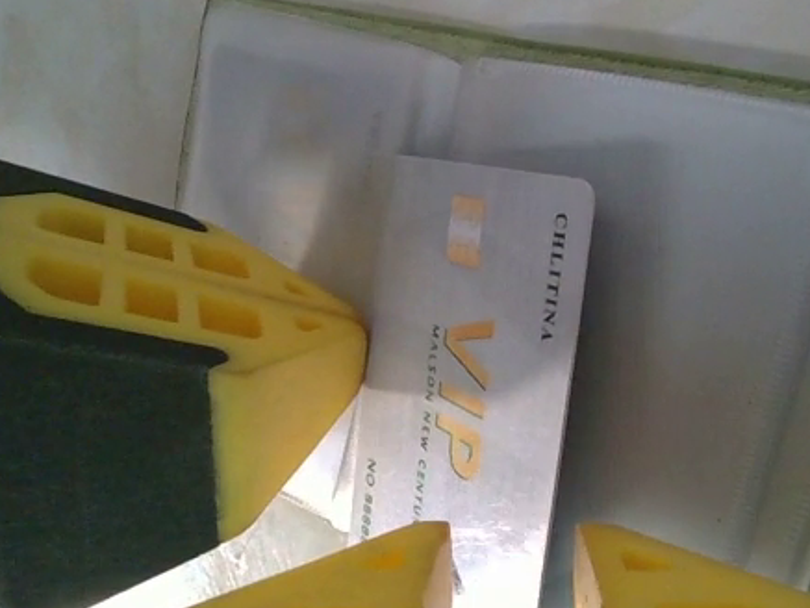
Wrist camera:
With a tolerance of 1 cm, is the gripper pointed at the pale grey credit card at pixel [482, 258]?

no

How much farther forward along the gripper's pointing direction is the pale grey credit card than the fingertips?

around 4.0 cm

